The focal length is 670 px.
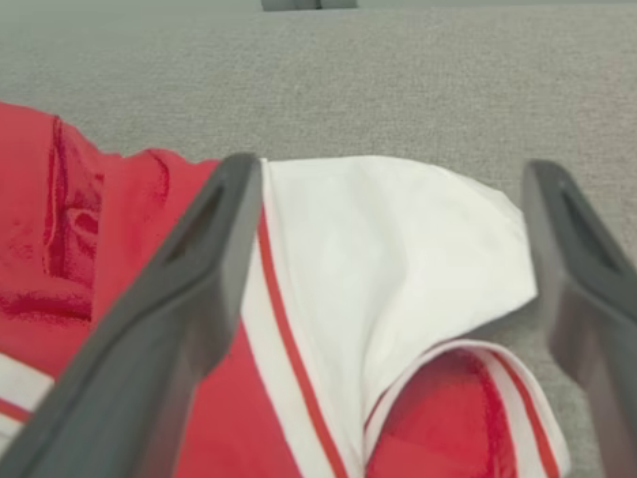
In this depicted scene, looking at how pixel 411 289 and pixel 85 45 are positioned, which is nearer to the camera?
pixel 411 289

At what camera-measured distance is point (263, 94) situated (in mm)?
344

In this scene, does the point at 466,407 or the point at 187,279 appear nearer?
the point at 187,279

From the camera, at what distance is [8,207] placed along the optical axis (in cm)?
25.7

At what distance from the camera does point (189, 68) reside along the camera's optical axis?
1.243 ft

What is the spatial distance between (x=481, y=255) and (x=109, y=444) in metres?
0.165

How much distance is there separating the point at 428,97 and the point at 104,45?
8.72 inches

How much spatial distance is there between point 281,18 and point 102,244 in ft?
0.856

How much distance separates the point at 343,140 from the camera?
11.98 inches

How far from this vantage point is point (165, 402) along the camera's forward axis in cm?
7.6

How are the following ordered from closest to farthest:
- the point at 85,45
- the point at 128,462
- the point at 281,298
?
the point at 128,462, the point at 281,298, the point at 85,45

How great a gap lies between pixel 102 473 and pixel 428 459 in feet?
0.460

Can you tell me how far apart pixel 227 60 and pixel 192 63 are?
0.068 feet

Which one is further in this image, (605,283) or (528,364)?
(528,364)

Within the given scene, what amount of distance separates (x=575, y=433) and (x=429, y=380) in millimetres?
45

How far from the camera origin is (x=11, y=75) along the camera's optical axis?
408 mm

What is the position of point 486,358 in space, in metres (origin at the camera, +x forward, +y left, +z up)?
(0.205, -0.051, -0.036)

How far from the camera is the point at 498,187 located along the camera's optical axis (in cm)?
26.5

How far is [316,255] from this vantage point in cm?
21.8

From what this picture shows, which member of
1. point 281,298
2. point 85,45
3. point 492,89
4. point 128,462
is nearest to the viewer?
point 128,462

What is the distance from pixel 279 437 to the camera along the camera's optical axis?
0.610 feet

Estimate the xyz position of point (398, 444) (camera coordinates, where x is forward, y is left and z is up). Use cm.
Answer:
(19.5, -2.3, -5.7)

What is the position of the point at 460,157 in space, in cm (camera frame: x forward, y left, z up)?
(28.2, -6.1, 3.5)
